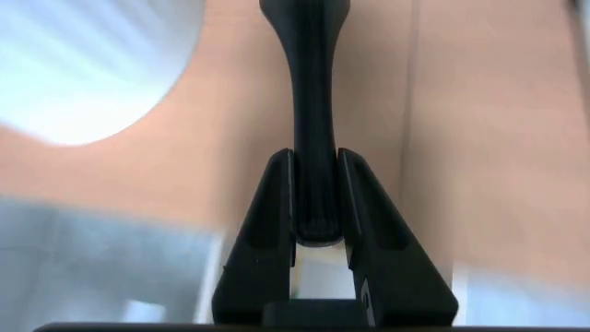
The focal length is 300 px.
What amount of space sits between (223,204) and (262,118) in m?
0.066

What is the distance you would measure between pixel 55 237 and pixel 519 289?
1.362m

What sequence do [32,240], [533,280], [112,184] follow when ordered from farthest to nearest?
[32,240], [112,184], [533,280]

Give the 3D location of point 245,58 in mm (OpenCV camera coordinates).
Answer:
(-37, -82, 230)

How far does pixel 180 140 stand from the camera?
0.725 ft

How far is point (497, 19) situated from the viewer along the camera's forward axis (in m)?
0.208

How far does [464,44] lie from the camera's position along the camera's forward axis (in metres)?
0.206

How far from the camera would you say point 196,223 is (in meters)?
0.207

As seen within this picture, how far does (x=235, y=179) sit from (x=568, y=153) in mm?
204

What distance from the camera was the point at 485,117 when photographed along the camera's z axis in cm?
19.0

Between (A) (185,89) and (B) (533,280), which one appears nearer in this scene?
(B) (533,280)

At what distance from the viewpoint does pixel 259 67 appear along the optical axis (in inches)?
8.92

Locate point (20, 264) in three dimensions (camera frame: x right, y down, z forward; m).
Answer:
(-0.941, 0.342, 1.032)

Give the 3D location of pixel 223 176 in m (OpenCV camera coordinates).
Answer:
(-0.049, 0.008, 0.209)

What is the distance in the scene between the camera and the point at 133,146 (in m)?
0.227

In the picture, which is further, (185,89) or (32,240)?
(32,240)

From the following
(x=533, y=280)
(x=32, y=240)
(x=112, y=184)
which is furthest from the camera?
(x=32, y=240)

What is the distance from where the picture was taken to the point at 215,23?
0.786 feet

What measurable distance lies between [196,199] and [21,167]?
15.8 centimetres

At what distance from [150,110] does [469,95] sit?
0.749 ft

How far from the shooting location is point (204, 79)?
0.755 ft

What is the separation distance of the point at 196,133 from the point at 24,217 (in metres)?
1.211

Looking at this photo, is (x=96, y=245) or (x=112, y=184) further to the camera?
(x=96, y=245)
